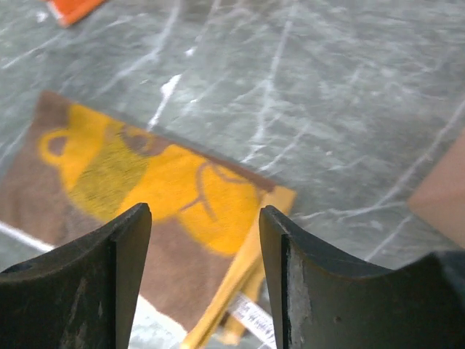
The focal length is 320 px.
Q: how much do we shift the wrist sideways to center the fingers on the tiny white tag at 245,310
Use a full sentence.
A: The TCP must translate sideways to align with the tiny white tag at 245,310, by 1.1 inches right.
Q: How far from the tips of my gripper is the towel at 94,166? Reply in plain English.
A: Straight-line range from the fingertips to the towel at 94,166: 5.9 inches.
Q: From this vantage point, how far off is the tiny white tag at 245,310? Use a full sentence.
A: The estimated depth of the tiny white tag at 245,310 from the camera is 9.0 inches.
